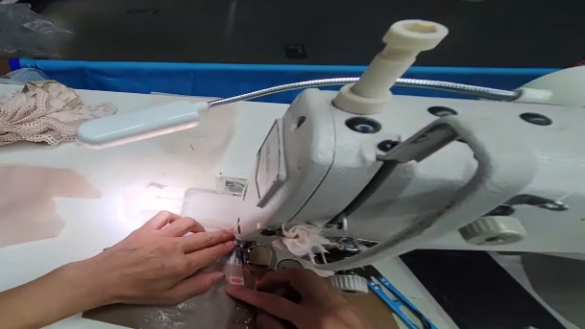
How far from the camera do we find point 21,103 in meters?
0.28

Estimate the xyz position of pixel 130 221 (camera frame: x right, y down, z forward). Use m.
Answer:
(-0.163, 0.078, 0.287)

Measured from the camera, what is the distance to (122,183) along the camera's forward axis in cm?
32.2

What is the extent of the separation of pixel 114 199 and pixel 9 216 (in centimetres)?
12.2

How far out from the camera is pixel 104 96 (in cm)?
41.9

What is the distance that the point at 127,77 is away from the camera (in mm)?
548

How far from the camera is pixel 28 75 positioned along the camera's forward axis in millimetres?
465

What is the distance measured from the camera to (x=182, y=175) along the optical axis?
35.9 cm

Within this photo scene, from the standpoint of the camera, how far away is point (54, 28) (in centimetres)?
164.6

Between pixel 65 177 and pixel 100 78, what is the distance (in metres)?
0.35

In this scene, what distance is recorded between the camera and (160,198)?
324 mm

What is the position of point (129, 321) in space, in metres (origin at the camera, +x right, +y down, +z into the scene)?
(-0.127, 0.181, 0.213)

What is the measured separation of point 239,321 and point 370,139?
23.2 centimetres

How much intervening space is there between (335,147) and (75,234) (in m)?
0.27

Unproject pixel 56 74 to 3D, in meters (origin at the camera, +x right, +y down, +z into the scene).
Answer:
(-0.426, -0.247, 0.492)

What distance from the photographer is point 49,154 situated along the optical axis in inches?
12.37

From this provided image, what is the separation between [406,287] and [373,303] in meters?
0.04
